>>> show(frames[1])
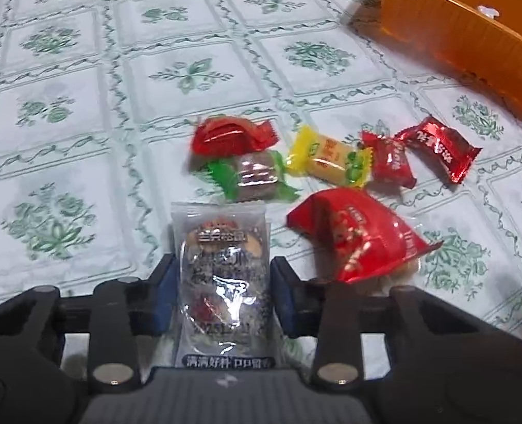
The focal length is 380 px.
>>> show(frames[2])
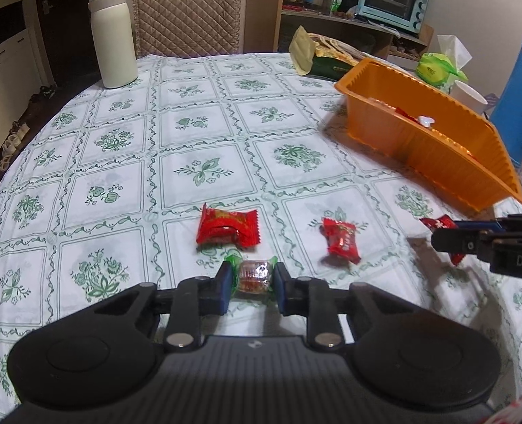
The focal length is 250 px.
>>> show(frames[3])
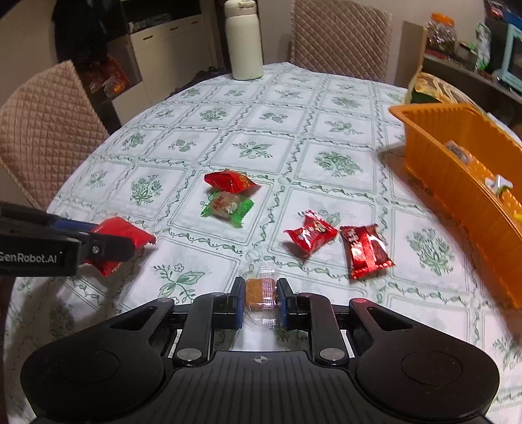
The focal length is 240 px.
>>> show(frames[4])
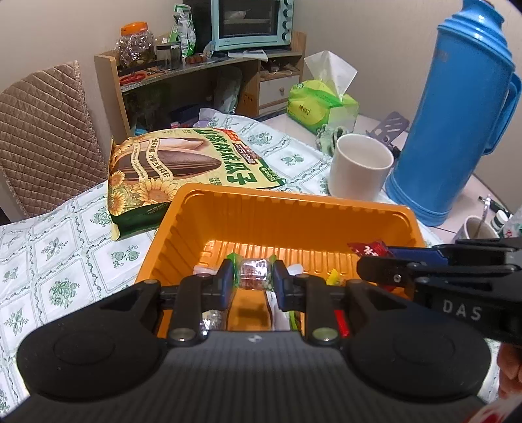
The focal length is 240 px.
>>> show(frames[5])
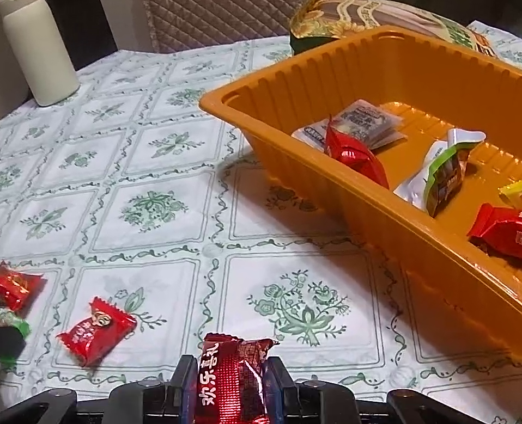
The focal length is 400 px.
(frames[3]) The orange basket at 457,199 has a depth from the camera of 179 millimeters.
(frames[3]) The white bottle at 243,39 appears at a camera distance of 378 millimeters.
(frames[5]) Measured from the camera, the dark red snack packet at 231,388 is 126 millimeters away.
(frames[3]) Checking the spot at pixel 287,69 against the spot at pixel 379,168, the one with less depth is the spot at pixel 379,168.
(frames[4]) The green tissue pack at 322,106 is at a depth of 440 millimeters.
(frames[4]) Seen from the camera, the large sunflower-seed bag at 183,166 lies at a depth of 327 millimeters.
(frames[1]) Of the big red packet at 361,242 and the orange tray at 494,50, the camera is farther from the orange tray.
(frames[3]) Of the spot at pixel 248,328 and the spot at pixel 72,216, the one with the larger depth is the spot at pixel 72,216.
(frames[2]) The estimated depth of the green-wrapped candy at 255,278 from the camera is 142 millimeters.
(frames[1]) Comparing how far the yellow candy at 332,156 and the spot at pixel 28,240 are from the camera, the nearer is the spot at pixel 28,240.
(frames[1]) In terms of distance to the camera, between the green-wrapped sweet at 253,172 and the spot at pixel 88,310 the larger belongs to the green-wrapped sweet at 253,172.
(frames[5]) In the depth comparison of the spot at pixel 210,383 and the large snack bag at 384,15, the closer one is the spot at pixel 210,383.
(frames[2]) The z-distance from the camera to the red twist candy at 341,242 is 180 millimeters.
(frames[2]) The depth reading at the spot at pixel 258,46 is 939 millimeters.
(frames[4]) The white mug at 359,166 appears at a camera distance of 273 millimeters.
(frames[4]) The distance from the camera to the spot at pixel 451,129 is 226 millimeters.
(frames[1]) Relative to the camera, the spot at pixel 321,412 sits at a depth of 55 millimeters.
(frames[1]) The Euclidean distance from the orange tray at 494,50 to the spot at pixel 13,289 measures 368 millimeters.
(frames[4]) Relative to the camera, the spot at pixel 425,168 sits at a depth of 283 millimeters.
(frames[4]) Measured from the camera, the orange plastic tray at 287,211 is 259 millimeters away.
